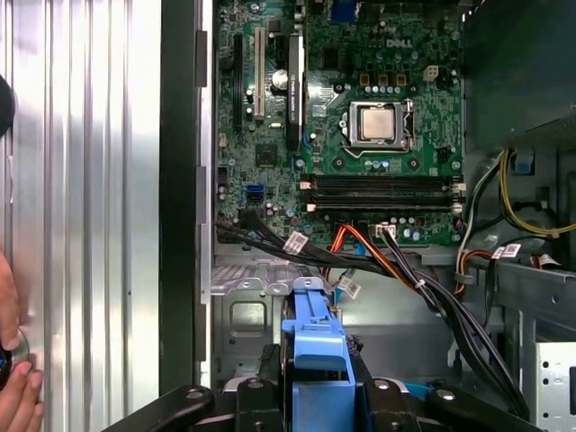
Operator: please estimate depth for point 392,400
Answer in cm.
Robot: 10
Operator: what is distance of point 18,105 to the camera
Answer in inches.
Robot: 14
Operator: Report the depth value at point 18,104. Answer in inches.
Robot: 14
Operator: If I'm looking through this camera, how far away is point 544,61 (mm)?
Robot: 257
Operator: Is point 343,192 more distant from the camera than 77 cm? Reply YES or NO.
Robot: NO
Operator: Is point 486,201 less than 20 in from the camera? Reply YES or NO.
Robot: YES
